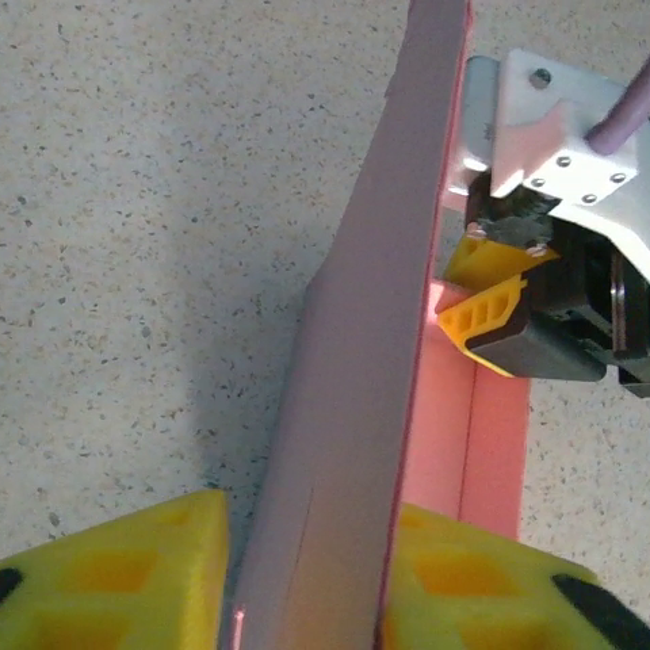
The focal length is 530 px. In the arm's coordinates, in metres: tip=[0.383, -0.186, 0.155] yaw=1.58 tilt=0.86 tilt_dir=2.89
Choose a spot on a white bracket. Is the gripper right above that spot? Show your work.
White bracket: pixel (576, 163)
Where the gripper would land: (188, 516)
Offset right in the image ≈ 0.074 m
Offset up in the image ≈ 0.084 m
Image right, in the arm's axes = (cos(yaw), sin(yaw)) = (cos(1.58), sin(1.58)) = (-0.009, 1.000)
Image up, in the arm's axes = (-sin(yaw), cos(yaw)) = (-1.000, -0.009)
Move = offset right × image right + offset up × image up = 0.074 × (-0.009, 1.000) + 0.084 × (-1.000, -0.009) = (-0.085, 0.073) m
New position = tip + move = (0.383, -0.186) + (-0.085, 0.073) = (0.298, -0.113) m
Distance to move = √((-0.085)² + 0.073²) = 0.112 m
Lined up (within 0.02 m)? 0.112 ≥ 0.02, so no
